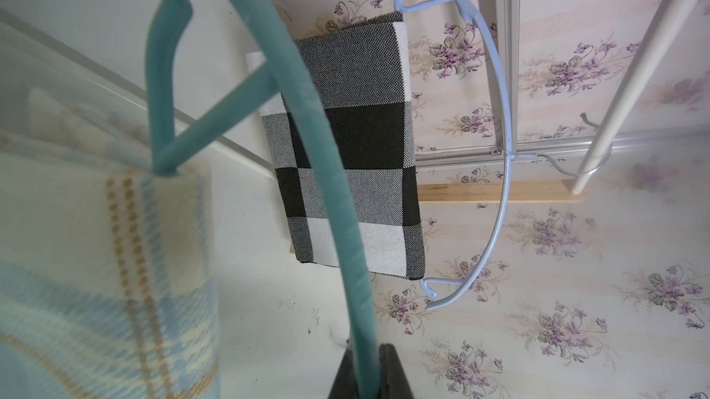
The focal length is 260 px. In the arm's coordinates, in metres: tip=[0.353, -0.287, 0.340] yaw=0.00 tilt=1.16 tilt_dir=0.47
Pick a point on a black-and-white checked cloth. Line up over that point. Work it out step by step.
Black-and-white checked cloth: pixel (354, 58)
Going straight down, the gripper lands at: (48, 261)
Offset right in the image ≈ 0.171 m
Offset up in the image ≈ 0.194 m
Image right, in the arm's axes = (cos(yaw), sin(yaw)) = (cos(0.00), sin(0.00)) = (1.000, 0.000)
Image up, in the arm's axes = (-sin(yaw), cos(yaw)) = (0.000, 1.000)
Move = offset right × image right + offset up × image up = 0.171 × (1.000, 0.000) + 0.194 × (0.000, 1.000) = (0.171, 0.194) m
Goal = tip + move = (0.353, -0.287) + (0.171, 0.194) = (0.524, -0.093) m
Distance to move = √(0.171² + 0.194²) = 0.259 m
Lined up to begin with (within 0.02 m)? 0.259 ≥ 0.02, so no
